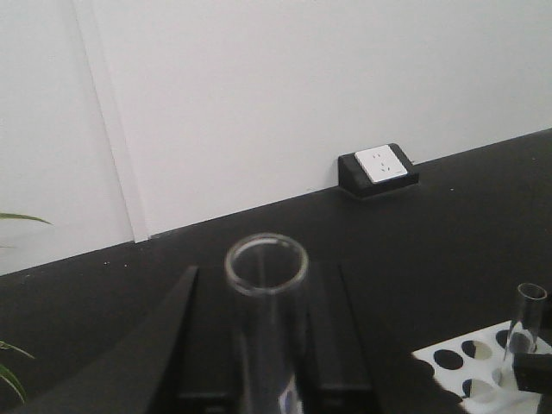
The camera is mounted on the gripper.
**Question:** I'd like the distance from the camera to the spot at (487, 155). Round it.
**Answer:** 101cm

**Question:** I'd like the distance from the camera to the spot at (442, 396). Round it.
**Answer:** 7cm

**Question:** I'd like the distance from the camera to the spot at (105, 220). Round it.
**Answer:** 77cm

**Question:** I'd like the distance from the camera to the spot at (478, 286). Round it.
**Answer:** 58cm

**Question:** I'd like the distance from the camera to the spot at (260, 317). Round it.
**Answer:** 9cm

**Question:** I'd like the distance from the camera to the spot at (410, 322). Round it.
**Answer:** 53cm

